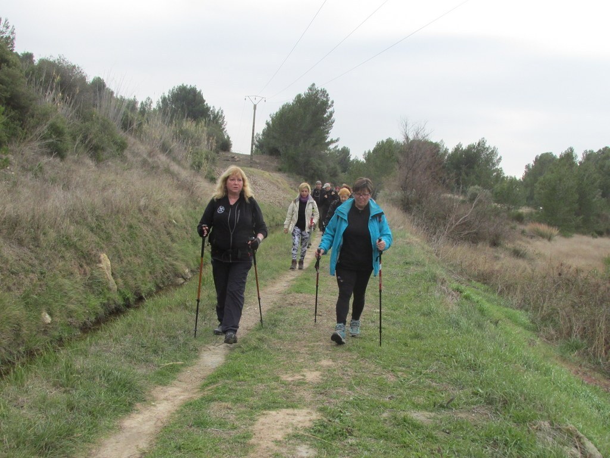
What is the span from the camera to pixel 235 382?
518 cm

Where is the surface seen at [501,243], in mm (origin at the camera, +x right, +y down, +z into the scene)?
(11990, 873, 30516)

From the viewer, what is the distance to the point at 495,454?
3.69 metres

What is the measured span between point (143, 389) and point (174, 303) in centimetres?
366

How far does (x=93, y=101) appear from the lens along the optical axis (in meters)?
19.6

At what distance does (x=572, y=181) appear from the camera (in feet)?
155

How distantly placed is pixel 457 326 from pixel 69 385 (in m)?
5.26

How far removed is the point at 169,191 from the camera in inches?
648

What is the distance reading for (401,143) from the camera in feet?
128

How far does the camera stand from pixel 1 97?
1264cm

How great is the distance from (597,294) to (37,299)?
14.2m

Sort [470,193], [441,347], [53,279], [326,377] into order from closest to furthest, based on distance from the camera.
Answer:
[326,377], [441,347], [53,279], [470,193]

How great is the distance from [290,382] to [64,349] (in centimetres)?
324

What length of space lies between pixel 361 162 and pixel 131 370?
55720 mm

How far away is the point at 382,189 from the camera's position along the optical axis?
44.3m

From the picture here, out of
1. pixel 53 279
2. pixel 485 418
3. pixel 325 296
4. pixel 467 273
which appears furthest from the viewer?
pixel 467 273

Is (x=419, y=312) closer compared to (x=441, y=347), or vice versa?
(x=441, y=347)

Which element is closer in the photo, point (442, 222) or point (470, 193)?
point (442, 222)

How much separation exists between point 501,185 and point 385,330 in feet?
130

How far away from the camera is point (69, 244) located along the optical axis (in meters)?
9.38

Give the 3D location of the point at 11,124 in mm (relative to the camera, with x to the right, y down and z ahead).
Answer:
(-7448, -2641, 12656)

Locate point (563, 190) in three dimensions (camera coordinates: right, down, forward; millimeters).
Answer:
(24498, -3665, 47281)

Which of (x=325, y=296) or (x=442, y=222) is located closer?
(x=325, y=296)
